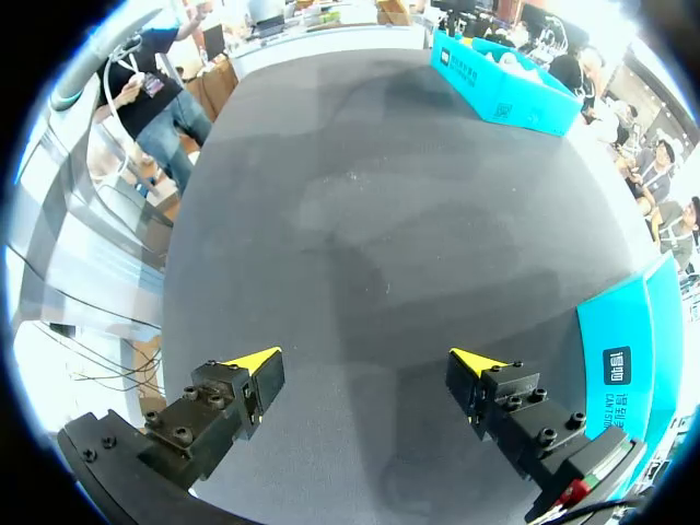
Q1. Estimate the distance between the camera and pixel x=314, y=149. Answer in cm. A rough figure will do. Number only.
A1. 35

Q2. Pixel x=480, y=330 — depth, in cm? A rough figure will do. Number only.
A2. 24

Q3. Could you estimate how far pixel x=534, y=174 is from the camera, in cm? A rough figure will do. Number only.
A3. 33

Q4. Tell me the distance between pixel x=336, y=392 and pixel x=282, y=153. Answer in cm. A rough figure will do. Number only.
A4. 38

Q5. How far back from the lens is pixel x=190, y=235, in cm? A rough figure will do. Number only.
A5. 30

